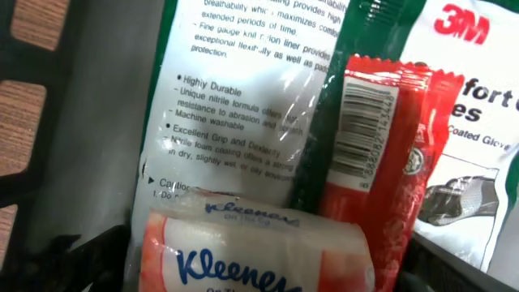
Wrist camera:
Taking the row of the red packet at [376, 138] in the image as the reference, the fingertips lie below it.
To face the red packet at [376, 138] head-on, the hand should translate 3.1 cm right and 4.4 cm up.
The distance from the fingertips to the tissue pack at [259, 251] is 4.0 cm.
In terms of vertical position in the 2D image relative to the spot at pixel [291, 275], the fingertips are further up.
